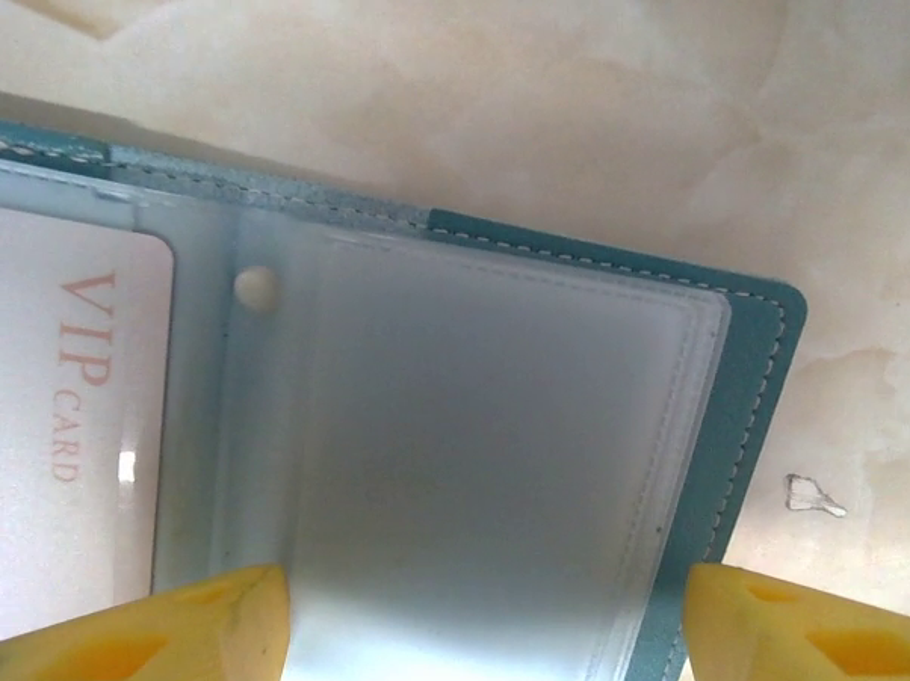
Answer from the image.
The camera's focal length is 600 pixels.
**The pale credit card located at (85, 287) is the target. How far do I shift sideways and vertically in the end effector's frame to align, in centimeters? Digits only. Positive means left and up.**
+5.3, +4.8

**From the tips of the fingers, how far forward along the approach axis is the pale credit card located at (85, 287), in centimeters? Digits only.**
0.6

